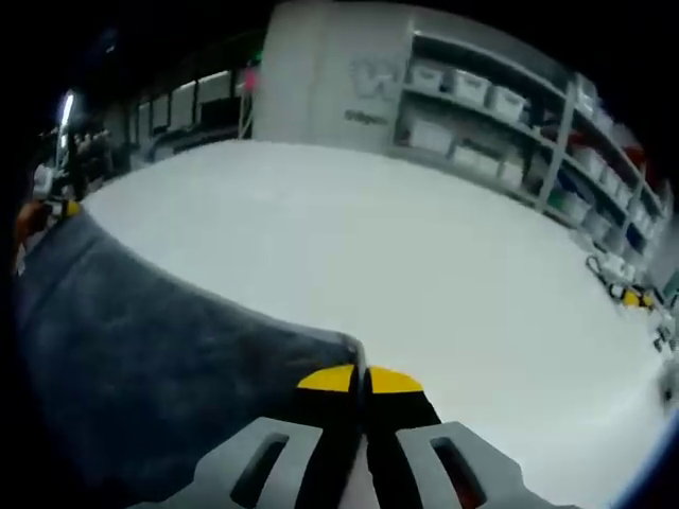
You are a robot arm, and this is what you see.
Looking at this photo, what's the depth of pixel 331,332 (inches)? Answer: About 5.5in.
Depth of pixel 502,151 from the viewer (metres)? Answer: Depth: 1.790m.
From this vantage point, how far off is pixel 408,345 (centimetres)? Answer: It's 14.1cm away.
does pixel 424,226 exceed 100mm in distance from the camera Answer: yes
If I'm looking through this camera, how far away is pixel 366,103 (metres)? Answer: Looks like 1.909m.
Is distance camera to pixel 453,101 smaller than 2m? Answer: yes
